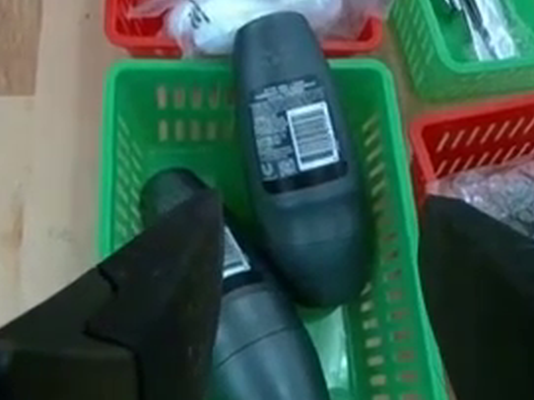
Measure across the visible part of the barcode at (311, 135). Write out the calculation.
Physical span: about 2.1 cm
Endpoints: (305, 108), (319, 165)
Span in pixels = sqrt((319 - 305)^2 + (165 - 108)^2) = 59 px
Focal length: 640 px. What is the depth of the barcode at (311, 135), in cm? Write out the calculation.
Distance = focal length * physical span / span in pixels = 640 * 2.1 / 59 = 22.8 cm
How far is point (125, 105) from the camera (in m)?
0.251
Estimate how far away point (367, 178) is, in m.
0.262
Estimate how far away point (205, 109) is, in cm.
26.6
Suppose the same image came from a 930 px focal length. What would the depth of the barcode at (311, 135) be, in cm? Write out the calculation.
Distance = focal length * physical span / span in pixels = 930 * 2.1 / 59 = 33.1 cm
